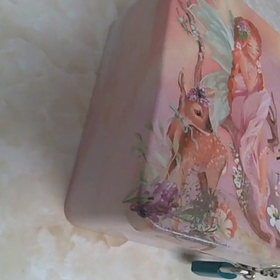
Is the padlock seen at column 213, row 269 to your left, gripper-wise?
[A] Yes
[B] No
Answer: [B]
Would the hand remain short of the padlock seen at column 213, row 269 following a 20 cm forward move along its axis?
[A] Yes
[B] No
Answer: [B]
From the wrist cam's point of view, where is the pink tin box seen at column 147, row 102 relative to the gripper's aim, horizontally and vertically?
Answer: 0.5 cm right, 1.6 cm up
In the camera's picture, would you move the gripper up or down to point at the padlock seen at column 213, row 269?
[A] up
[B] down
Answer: [B]
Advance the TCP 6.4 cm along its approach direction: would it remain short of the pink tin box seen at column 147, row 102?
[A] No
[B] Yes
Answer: [B]
